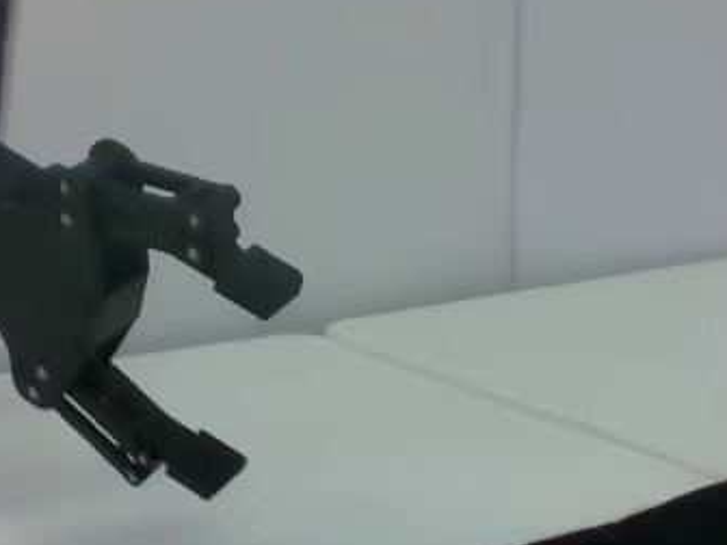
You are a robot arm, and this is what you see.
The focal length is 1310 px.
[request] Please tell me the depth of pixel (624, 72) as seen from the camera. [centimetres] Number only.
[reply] 103.1
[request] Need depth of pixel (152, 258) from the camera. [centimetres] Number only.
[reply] 85.3
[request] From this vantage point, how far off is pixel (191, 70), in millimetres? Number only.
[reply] 845
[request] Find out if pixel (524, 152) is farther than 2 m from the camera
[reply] Nope.
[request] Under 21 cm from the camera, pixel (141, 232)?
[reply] Nope.
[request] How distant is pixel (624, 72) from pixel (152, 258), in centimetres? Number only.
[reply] 40.9
